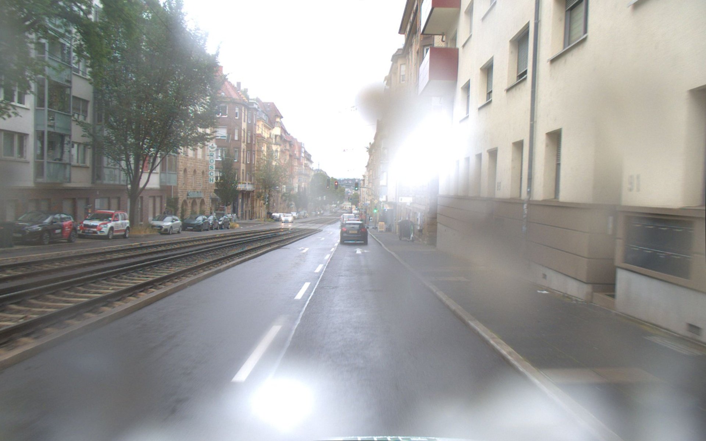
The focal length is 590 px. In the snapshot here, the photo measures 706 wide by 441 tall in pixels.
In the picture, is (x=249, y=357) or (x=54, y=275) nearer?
(x=249, y=357)

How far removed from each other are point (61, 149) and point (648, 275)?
37188 millimetres

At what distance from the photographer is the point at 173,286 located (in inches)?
469

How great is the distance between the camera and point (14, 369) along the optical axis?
229 inches

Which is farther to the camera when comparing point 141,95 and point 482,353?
point 141,95

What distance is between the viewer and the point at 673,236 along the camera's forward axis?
7856 millimetres

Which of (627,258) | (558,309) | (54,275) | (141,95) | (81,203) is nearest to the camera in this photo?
(627,258)

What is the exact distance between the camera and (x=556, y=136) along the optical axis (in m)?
13.1

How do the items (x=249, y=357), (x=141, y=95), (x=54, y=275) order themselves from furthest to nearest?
(x=141, y=95) → (x=54, y=275) → (x=249, y=357)

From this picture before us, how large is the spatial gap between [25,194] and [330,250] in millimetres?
17844

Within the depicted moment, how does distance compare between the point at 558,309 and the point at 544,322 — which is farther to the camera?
the point at 558,309

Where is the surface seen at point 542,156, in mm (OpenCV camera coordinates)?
(4143, -1300, 13411)

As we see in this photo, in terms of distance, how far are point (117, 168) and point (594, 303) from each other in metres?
41.2

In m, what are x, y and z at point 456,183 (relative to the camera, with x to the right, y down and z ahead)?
(4.19, -1.37, 25.34)

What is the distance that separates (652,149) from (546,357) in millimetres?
3752

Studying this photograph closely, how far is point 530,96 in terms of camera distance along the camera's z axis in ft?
47.7

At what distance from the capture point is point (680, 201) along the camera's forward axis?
768 cm

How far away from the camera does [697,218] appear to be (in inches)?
282

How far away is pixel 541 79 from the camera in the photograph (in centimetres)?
1365

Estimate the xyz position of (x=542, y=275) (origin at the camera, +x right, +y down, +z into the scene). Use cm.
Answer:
(404, 123, 1305)

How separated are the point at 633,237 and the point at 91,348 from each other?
7627 mm

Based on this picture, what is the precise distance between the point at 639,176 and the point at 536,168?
16.8 ft

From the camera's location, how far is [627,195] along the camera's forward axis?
29.9 ft
